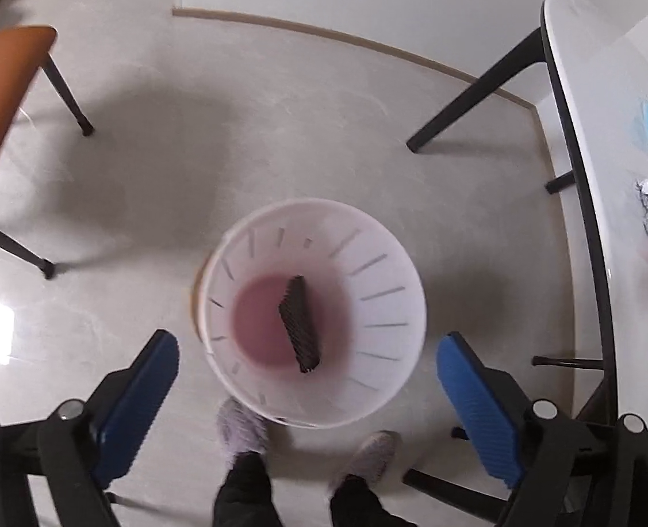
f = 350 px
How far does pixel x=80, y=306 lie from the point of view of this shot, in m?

0.739 metres.

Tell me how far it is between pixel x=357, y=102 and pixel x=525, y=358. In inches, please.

Just about 42.6 inches.

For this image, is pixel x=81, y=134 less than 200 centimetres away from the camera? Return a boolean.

True

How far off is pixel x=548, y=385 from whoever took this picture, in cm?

Maybe 111.1 centimetres.

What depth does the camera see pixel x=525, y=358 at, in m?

It's 1.097 metres away.

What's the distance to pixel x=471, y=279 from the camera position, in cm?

It's roughly 108.9 centimetres from the lens.

